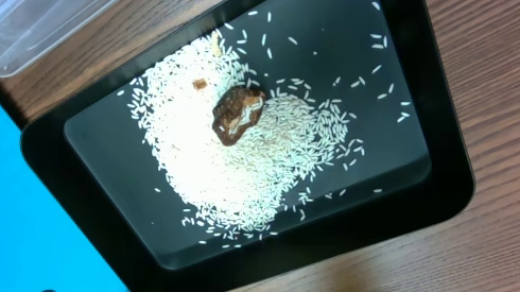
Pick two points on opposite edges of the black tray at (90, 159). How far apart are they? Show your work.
Physical size ≈ 27.1 cm
Edges: (57, 199), (444, 74)
Size in pixels = √((444 - 57)² + (199 - 74)²) = 407 px
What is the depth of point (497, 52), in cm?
21.5
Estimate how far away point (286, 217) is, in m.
0.286
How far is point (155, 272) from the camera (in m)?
0.322
